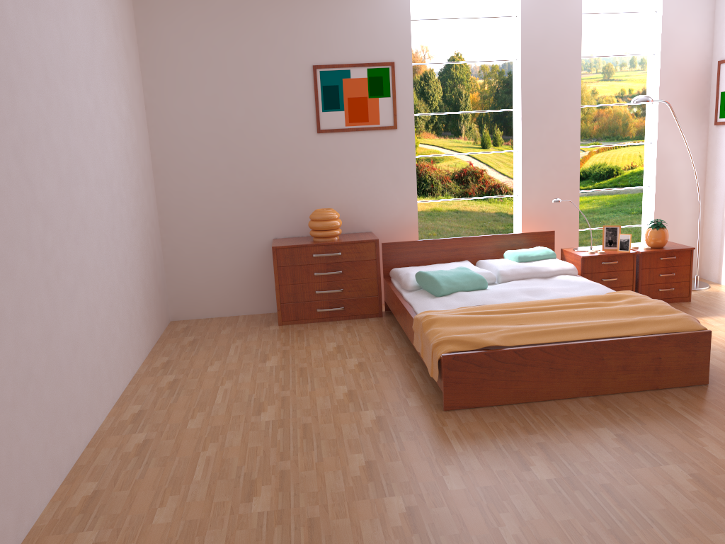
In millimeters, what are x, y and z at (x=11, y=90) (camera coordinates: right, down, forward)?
(-1381, -715, 2472)

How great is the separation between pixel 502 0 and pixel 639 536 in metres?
6.23

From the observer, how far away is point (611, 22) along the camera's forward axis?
6864 mm

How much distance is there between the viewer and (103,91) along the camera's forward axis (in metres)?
3.72

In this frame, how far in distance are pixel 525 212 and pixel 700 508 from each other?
3.36m

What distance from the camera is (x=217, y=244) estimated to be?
5073 mm

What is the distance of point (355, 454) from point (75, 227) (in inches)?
68.5

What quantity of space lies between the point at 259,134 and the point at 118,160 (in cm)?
129

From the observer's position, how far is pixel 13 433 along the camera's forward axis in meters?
2.27

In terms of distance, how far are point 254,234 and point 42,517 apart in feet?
9.75

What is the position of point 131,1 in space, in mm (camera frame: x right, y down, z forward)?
(-1701, -1987, 4620)

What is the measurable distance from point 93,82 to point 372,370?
2.31 m

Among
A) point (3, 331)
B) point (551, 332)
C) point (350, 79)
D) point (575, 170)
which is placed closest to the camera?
point (3, 331)

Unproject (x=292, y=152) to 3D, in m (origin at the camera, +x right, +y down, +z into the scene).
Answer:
(-0.56, -0.95, 5.00)

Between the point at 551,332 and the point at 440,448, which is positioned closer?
the point at 440,448

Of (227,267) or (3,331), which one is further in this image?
(227,267)

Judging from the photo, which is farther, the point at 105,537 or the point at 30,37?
the point at 30,37

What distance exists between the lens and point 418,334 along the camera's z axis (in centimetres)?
366

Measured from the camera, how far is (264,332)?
4688 millimetres

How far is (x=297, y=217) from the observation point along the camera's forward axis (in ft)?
16.7

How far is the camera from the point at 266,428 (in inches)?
121

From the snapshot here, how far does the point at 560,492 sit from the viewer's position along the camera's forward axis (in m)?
2.39

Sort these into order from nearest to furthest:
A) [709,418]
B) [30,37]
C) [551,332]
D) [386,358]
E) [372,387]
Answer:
[30,37], [709,418], [551,332], [372,387], [386,358]
